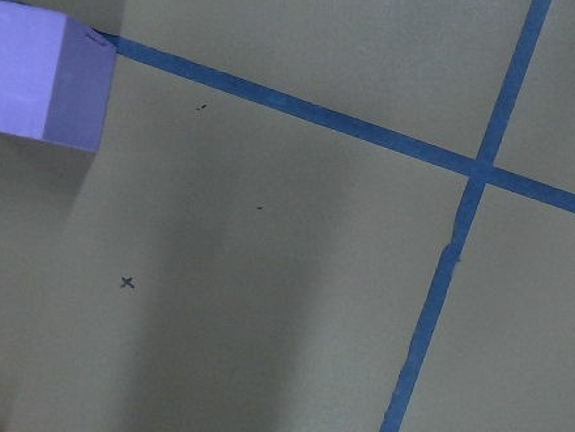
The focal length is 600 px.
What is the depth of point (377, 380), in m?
0.34
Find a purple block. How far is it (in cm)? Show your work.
Location: (17, 68)
Edges: (7, 133), (34, 7)
Span in the image = sqrt((34 - 7)^2 + (133 - 7)^2) = 129 px
Real span ≈ 5.9 cm
Depth = focal length * real span / span in the image = 600 * 5.9 / 129 = 27.4 cm
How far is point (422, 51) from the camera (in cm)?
33.5
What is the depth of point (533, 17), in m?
0.33
